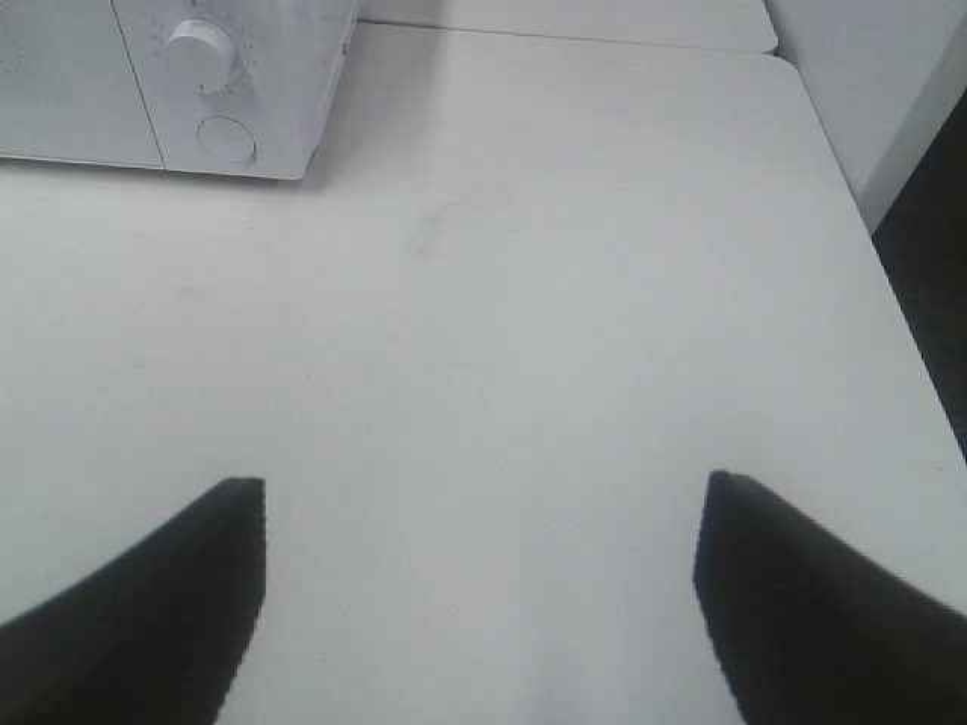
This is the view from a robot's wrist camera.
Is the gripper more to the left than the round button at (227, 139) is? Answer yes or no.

No

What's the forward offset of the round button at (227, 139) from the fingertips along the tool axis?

40.3cm more.

